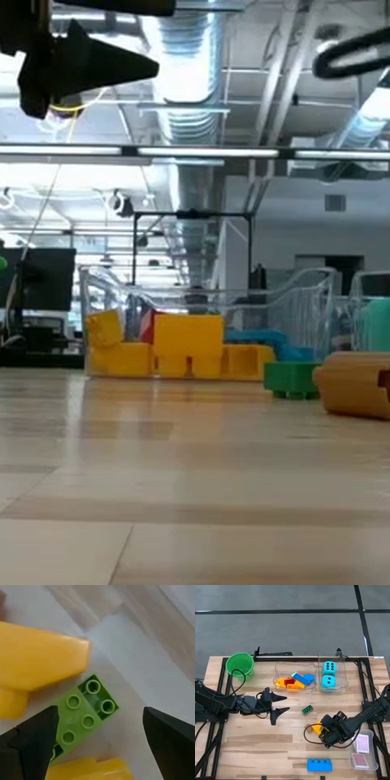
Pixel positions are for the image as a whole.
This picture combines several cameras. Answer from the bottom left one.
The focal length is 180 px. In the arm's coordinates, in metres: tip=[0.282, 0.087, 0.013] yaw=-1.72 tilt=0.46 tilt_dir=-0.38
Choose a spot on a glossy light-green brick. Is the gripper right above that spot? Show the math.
Glossy light-green brick: pixel (82, 715)
Spot straight below the gripper: (99, 712)
Offset right in the image ≈ -0.012 m
Offset up in the image ≈ -0.002 m
Image right, in the arm's axes = (cos(yaw), sin(yaw)) = (cos(-1.72), sin(-1.72)) = (-0.149, -0.989)
Image up, in the arm's axes = (-sin(yaw), cos(yaw)) = (0.989, -0.149)
Move = offset right × image right + offset up × image up = -0.012 × (-0.149, -0.989) + (-0.002) × (0.989, -0.149) = (0.000, 0.012) m
New position = tip + move = (0.282, 0.087) + (0.000, 0.012) = (0.282, 0.099) m
Length of the move = √(0.000² + 0.012²) = 0.012 m
Lined up (within 0.02 m)? 0.012 < 0.02, so yes
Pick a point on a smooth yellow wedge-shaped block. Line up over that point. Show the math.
Smooth yellow wedge-shaped block: pixel (27, 658)
Spot straight below the gripper: (99, 712)
Offset right in the image ≈ -0.045 m
Offset up in the image ≈ 0.033 m
Image right, in the arm's axes = (cos(yaw), sin(yaw)) = (cos(-1.72), sin(-1.72)) = (-0.149, -0.989)
Image up, in the arm's axes = (-sin(yaw), cos(yaw)) = (0.989, -0.149)
Move = offset right × image right + offset up × image up = -0.045 × (-0.149, -0.989) + 0.033 × (0.989, -0.149) = (0.039, 0.040) m
New position = tip + move = (0.282, 0.087) + (0.039, 0.040) = (0.321, 0.127) m
Length of the move = √(0.039² + 0.040²) = 0.056 m
Lined up before moving (within 0.02 m)? 0.056 ≥ 0.02, so no
